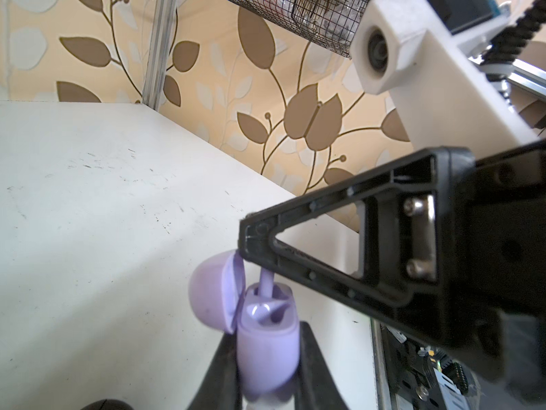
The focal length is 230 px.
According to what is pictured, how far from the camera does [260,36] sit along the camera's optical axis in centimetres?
57.5

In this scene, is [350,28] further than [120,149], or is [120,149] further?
[120,149]

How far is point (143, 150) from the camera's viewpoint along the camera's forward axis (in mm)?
461

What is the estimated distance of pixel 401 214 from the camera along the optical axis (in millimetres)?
88

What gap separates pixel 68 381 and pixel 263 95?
24.30 inches

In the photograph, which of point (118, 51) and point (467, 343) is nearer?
point (467, 343)

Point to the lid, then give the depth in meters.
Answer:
(213,295), 0.077 meters

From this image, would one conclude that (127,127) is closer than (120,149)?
No

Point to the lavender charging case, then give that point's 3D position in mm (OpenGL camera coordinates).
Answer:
(269,362), at (-1, -42, -66)

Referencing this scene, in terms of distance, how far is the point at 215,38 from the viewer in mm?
610

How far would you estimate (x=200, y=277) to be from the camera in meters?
0.081

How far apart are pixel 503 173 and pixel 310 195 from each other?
0.206 ft

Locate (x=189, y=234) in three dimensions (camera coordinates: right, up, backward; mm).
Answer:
(-121, -40, -331)

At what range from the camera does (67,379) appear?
164 mm

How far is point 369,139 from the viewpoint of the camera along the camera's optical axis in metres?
0.575

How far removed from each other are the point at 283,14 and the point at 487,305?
1.670 feet

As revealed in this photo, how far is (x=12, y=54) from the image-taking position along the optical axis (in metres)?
0.396

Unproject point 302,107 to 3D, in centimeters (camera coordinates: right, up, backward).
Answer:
(7.8, 23.9, -59.9)

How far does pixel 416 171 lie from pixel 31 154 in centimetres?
46.5
